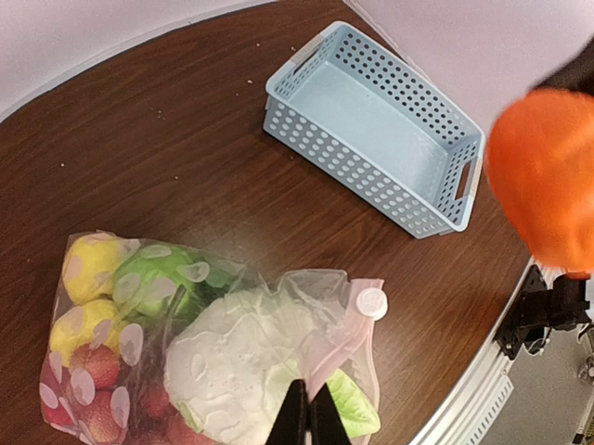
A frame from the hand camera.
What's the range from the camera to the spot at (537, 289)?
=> around 48.7 centimetres
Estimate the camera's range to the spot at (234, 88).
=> around 40.0 centimetres
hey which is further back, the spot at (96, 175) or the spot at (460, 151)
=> the spot at (460, 151)
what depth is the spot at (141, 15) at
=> around 35.1 centimetres
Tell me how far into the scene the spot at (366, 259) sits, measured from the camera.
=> around 39.5 centimetres
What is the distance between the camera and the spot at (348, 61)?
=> around 45.0 centimetres
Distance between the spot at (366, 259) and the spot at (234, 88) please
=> around 29.6 centimetres
